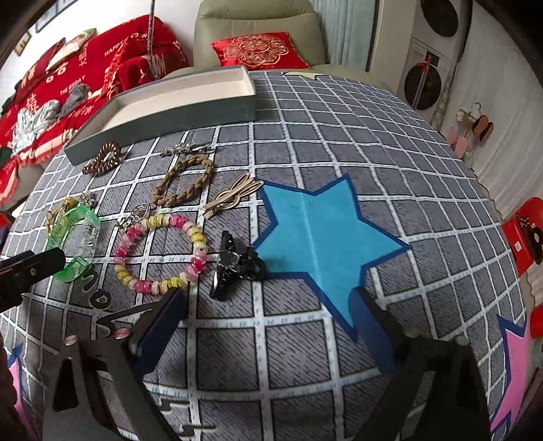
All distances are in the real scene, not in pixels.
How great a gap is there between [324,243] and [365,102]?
1.091 feet

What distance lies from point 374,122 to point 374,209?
18.7 centimetres

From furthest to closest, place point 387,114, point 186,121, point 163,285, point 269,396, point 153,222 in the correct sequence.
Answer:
point 387,114 → point 186,121 → point 153,222 → point 163,285 → point 269,396

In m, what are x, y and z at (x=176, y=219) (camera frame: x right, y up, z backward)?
(-0.065, 0.009, -0.143)

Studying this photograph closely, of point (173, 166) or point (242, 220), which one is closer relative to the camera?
point (242, 220)

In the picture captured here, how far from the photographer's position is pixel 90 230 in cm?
13.0

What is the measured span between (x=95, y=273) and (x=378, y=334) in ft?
0.615

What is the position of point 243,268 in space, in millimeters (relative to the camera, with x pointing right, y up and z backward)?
(-12, -20, -112)

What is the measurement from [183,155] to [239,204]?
3.70 inches

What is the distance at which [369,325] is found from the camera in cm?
8.2

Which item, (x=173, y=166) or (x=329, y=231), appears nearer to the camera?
(x=329, y=231)

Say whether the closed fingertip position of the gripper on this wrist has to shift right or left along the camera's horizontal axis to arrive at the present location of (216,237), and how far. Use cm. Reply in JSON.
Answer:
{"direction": "left", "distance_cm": 3.5}

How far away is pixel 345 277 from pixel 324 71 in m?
0.946

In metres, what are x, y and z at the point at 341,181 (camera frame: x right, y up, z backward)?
(0.066, 0.044, -0.171)

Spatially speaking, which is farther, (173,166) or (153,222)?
(173,166)

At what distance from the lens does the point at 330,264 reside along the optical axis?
0.424 ft

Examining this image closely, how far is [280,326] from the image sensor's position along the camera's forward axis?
4.26 inches

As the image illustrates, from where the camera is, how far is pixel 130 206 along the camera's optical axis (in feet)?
0.511

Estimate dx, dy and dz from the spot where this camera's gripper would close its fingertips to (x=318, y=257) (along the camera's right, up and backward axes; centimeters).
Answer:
(3.3, 2.0, -0.3)

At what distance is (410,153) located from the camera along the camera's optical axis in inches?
8.30

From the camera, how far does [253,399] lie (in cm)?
8.4

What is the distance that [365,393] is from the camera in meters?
0.082

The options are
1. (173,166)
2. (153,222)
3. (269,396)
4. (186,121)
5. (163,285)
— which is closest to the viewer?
(269,396)

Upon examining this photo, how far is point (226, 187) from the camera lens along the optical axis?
165 millimetres

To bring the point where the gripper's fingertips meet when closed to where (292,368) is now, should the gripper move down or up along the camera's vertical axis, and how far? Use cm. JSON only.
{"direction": "down", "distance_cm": 3.7}

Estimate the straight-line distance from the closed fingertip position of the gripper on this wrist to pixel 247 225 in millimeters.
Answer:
46

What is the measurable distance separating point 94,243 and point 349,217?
0.689 feet
